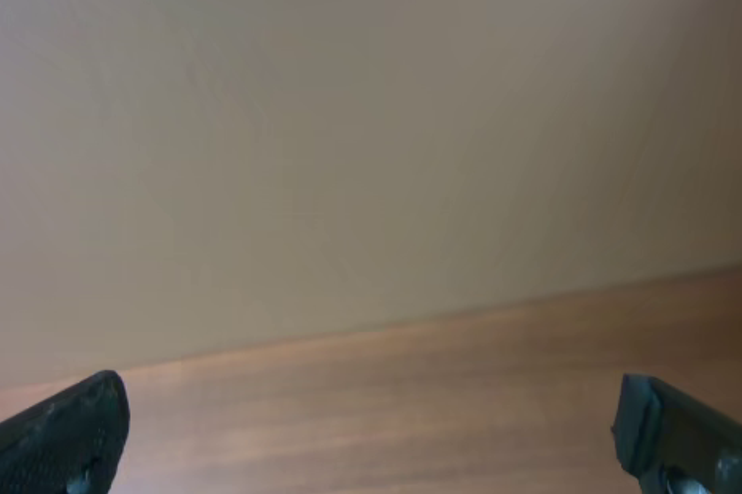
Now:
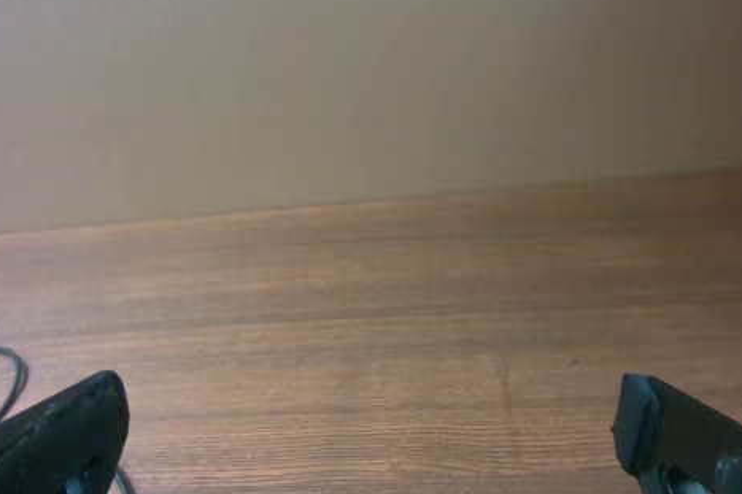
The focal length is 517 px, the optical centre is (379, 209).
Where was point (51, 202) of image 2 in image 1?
[135, 347]
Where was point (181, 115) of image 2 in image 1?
[244, 277]
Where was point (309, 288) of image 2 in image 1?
[383, 445]
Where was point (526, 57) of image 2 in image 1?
[542, 209]
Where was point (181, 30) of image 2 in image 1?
[240, 218]
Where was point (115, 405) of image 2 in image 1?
on the gripper
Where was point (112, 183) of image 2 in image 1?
[187, 330]
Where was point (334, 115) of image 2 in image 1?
[377, 265]
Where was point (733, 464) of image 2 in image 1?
on the gripper
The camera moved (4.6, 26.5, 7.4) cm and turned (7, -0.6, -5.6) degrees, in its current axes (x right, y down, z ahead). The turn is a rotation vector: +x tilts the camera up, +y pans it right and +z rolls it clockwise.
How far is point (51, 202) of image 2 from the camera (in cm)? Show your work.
In image 1: (135, 347)
Lens distortion: small
With the camera's turn undone = (135, 347) rotated by (-7, 0.6, 5.6) degrees = (117, 391)
Shift in y = 391 - 202 = 189 px
Pixels from centre = 391 - 209 = 182 px
Depth = (focal length · move down - pixels from centre · move ahead) / shift = (517 · 26.5 - 182 · 7.4) / 189 = (13700.5 - 1346.8) / 189 = 12353.7 / 189 = 65.4 cm
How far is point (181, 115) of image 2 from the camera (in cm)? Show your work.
In image 1: (244, 277)
Lens distortion: small
With the camera's turn undone = (244, 277) rotated by (-7, 0.6, 5.6) degrees = (238, 329)
Shift in y = 329 - 115 = 214 px
Pixels from centre = 329 - 209 = 120 px
Depth = (focal length · move down - pixels from centre · move ahead) / shift = (517 · 26.5 - 120 · 7.4) / 214 = (13700.5 - 888) / 214 = 12812.5 / 214 = 59.9 cm
